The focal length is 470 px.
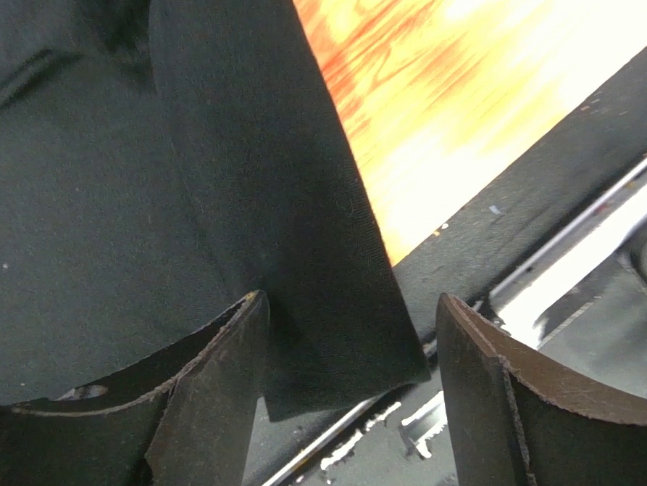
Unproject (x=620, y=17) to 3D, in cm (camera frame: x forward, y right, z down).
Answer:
(15.6, 10.3, -7.8)

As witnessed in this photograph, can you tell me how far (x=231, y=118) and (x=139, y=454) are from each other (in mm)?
114

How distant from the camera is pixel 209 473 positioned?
0.09m

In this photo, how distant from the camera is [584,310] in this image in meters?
0.17

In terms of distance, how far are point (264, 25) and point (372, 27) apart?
0.125ft

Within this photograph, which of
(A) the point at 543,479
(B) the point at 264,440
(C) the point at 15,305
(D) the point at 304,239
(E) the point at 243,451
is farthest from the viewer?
(B) the point at 264,440

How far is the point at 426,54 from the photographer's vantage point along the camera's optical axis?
0.529 ft

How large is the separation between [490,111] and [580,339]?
3.57 inches

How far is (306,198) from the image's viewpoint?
0.504ft

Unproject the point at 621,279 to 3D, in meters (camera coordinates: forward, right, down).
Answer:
(0.166, 0.110, 0.014)

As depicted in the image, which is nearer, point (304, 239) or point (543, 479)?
point (543, 479)

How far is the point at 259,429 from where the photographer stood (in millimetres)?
196

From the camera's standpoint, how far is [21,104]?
16.8 cm

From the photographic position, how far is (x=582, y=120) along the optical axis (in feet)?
0.58

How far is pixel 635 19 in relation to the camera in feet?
0.51

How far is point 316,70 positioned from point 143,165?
7.0 cm

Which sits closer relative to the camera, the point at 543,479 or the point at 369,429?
the point at 543,479

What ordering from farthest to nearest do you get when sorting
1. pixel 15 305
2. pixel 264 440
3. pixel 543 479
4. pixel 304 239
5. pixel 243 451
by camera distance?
pixel 264 440 > pixel 15 305 > pixel 304 239 > pixel 243 451 > pixel 543 479

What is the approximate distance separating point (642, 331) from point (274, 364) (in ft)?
0.45

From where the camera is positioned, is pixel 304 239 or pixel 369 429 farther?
pixel 369 429

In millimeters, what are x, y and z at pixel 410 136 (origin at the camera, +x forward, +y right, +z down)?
(165, 31, -38)

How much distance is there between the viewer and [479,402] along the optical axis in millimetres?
97

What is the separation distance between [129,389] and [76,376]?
11.9 cm
